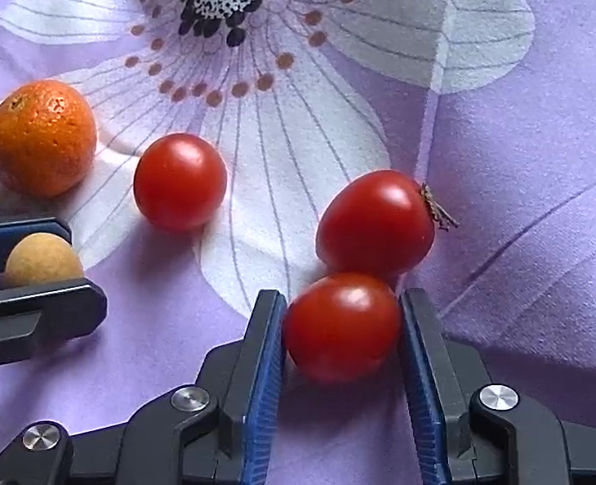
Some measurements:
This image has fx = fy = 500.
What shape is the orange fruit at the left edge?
Roughly round

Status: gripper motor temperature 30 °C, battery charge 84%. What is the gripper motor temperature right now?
The gripper motor temperature is 30 °C.

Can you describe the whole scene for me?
Three red tomatoes and an orange citrus fruit rest on a purple cloth with a large white flower print. A dark gripper with blue inner pads has its jaws around one of the tomatoes. At the left, another dark jaw-like tool is holding a small tan round object.

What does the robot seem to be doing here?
Picking up a tomato

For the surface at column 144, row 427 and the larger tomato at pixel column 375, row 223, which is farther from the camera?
The larger tomato at pixel column 375, row 223.

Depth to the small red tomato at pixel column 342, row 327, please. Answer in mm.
109 millimeters.

